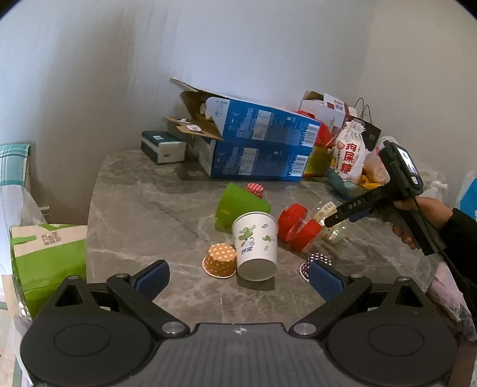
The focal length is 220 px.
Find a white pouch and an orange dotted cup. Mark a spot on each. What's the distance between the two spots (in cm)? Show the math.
White pouch: pixel (350, 152), depth ~ 56.4 cm
Orange dotted cup: pixel (219, 263), depth ~ 27.7 cm
Difference in the image plane ~ 41.7 cm
Depth difference = 56.4 - 27.7 = 28.7 cm
Straight-line distance = sqrt(difference in the image plane**2 + depth difference**2) = sqrt(41.7**2 + 28.7**2) = 50.6 cm
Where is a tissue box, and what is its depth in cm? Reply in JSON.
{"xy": [60, 257], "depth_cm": 30.6}
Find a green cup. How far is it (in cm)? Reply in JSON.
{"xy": [237, 202], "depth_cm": 35.3}
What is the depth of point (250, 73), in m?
0.670
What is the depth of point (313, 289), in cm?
29.7
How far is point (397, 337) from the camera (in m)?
0.045
